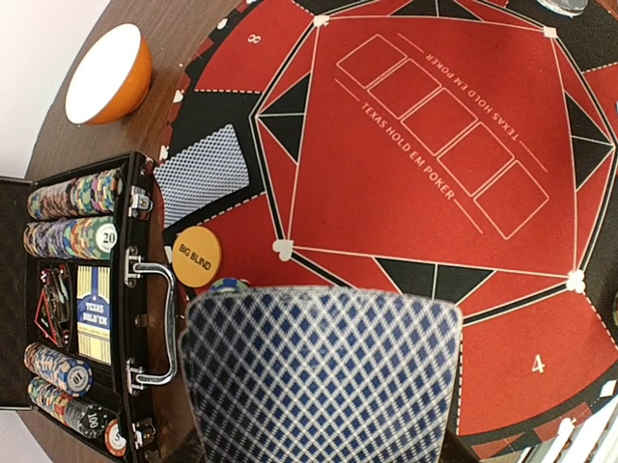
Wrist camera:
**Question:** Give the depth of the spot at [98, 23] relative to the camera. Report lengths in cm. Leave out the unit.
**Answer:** 36.4

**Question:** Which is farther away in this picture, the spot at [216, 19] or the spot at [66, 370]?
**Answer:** spot at [216, 19]

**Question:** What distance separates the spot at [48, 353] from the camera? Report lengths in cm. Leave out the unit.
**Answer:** 25.7

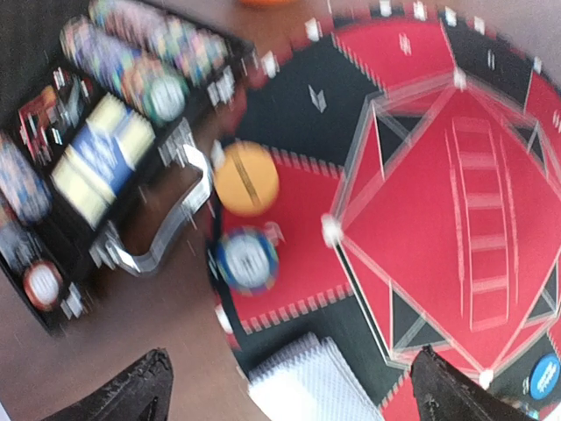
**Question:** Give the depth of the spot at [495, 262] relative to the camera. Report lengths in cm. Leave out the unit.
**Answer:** 21.8

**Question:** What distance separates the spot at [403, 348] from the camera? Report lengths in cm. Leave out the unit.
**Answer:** 21.0

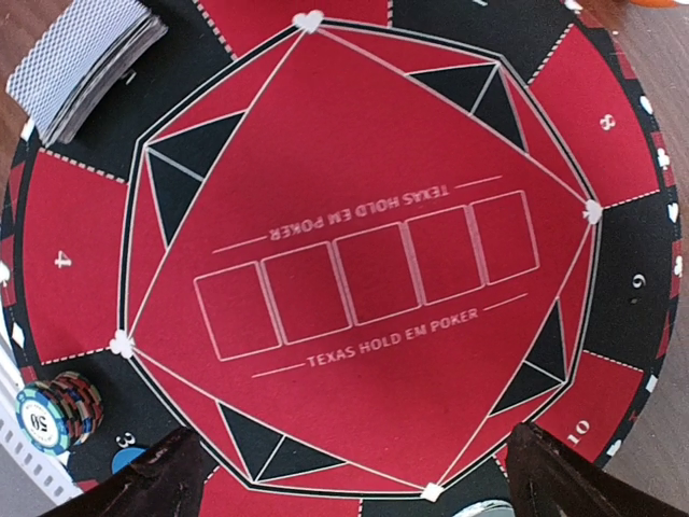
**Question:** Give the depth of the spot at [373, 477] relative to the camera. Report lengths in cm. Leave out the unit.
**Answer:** 19.0

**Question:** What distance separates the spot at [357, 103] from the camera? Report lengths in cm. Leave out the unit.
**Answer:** 17.8

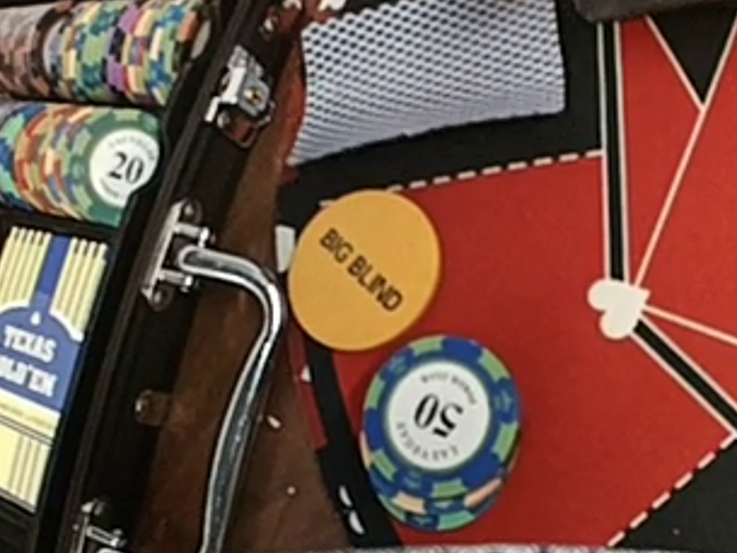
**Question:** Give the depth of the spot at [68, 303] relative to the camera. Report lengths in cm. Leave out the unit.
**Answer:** 26.4

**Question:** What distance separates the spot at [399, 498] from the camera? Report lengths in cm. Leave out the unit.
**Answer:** 19.5

